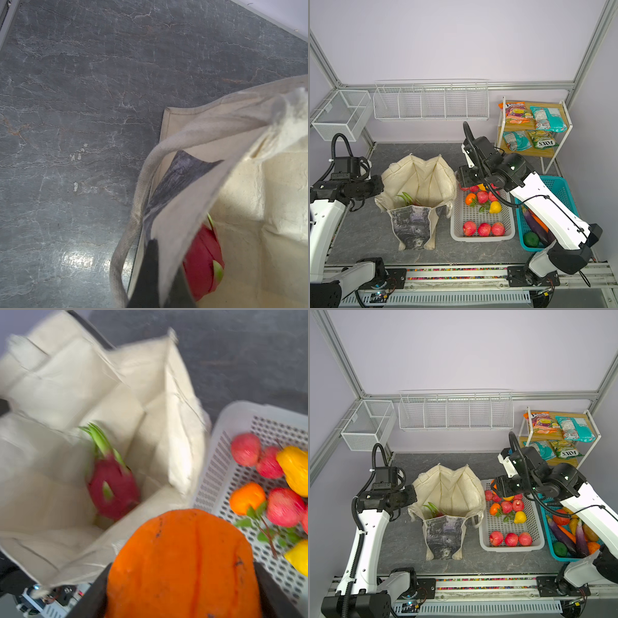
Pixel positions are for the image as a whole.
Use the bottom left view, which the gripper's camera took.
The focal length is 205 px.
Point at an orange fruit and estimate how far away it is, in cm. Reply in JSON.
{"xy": [184, 575], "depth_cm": 6.9}
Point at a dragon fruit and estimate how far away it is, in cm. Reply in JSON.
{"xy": [112, 487], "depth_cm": 37.7}
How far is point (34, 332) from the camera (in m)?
0.244
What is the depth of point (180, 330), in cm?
53.0
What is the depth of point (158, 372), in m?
0.265
